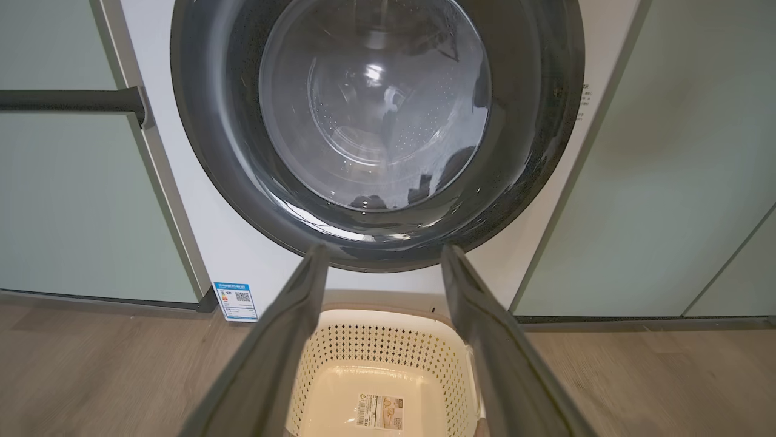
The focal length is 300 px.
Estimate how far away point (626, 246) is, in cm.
52.5
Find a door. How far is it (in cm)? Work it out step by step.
Pixel: (212, 152)
Edge pixels: (187, 136), (568, 136)
Apparent span = 568 − 187 = 381 px
Actual span ≈ 47.2 cm
Depth = focal length × actual span ÷ apparent span = 300 × 47.2 ÷ 381 = 37.2 cm
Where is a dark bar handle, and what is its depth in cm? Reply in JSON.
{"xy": [67, 101], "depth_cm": 37.8}
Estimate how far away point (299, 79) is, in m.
0.390
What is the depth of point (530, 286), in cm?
57.9
